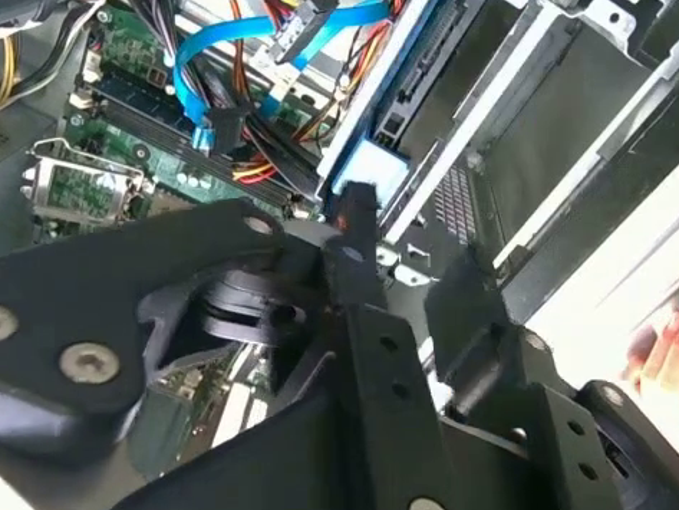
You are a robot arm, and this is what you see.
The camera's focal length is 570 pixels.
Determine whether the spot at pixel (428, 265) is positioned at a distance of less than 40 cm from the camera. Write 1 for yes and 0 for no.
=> 1
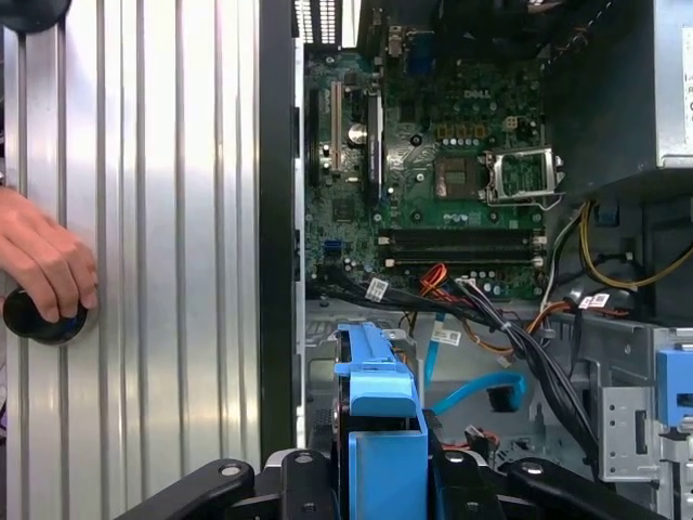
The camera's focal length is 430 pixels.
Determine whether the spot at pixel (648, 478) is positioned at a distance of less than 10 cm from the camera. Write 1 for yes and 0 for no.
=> 0
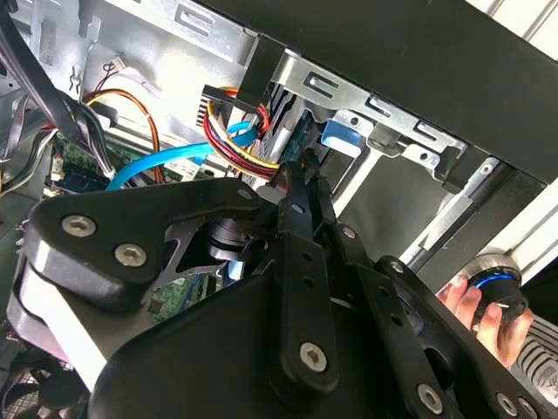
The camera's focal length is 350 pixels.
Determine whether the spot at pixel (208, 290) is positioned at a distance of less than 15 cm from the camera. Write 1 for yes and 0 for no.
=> 0
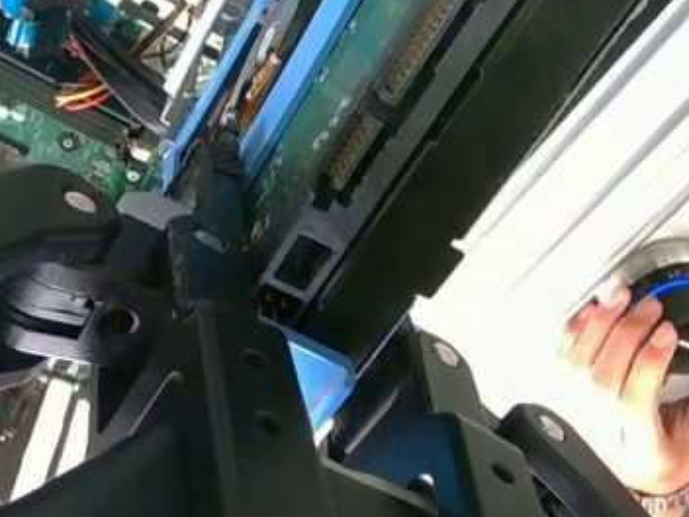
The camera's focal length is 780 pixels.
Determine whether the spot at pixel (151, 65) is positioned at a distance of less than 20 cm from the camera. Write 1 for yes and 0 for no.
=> 0
